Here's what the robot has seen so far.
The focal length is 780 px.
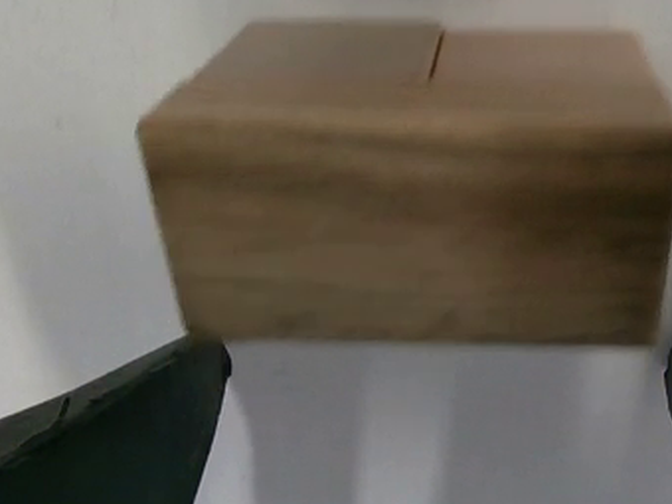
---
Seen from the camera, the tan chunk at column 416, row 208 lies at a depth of 8.6 cm.
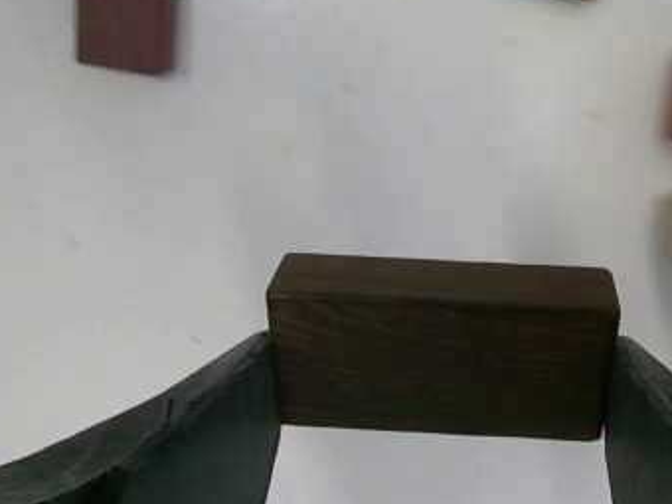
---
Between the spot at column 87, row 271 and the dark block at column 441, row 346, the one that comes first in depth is the dark block at column 441, row 346.
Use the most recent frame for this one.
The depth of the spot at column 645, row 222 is 27.7 cm.
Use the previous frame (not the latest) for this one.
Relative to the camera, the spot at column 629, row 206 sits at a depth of 8.1 cm.
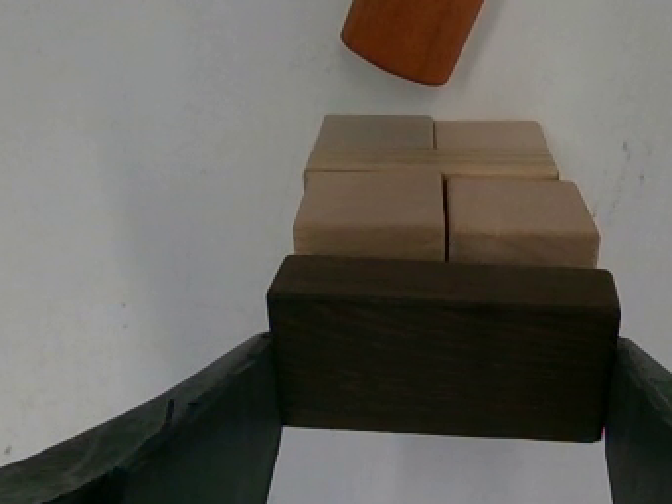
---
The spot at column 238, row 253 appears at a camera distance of 24.5 cm.
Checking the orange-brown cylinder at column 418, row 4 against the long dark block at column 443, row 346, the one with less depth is the long dark block.
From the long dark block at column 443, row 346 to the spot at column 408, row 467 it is 15.4 cm.
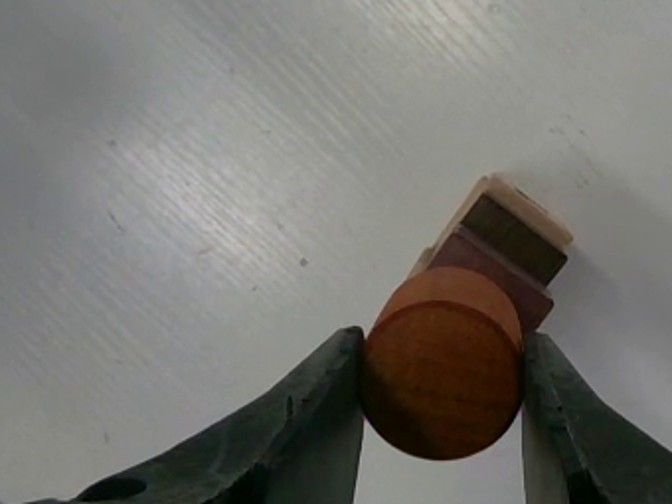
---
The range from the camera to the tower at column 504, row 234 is 20.9 cm.
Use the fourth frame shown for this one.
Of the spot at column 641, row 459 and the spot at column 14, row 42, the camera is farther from the spot at column 14, row 42.
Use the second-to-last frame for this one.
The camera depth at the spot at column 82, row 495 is 7.9 cm.
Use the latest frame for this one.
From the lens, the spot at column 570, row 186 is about 28.9 cm away.
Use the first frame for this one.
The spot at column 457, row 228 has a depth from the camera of 8.6 cm.
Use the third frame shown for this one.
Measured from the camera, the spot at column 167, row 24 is 21.5 cm away.
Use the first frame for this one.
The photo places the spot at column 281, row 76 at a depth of 9.7 cm.
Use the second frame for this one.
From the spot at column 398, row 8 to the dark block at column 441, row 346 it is 16.9 cm.
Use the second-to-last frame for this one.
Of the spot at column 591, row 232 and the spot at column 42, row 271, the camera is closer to the spot at column 591, row 232.
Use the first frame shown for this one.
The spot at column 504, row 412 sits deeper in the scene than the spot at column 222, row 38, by 2.9 cm.
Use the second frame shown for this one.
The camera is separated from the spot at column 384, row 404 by 14.3 cm.
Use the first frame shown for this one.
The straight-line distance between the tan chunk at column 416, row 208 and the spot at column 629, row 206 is 2.3 cm.
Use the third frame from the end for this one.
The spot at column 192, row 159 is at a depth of 30.3 cm.
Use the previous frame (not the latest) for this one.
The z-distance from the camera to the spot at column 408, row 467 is 27.8 cm.
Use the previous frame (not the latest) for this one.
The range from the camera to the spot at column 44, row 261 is 25.2 cm.
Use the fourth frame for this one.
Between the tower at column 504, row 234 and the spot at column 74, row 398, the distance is 21.3 cm.
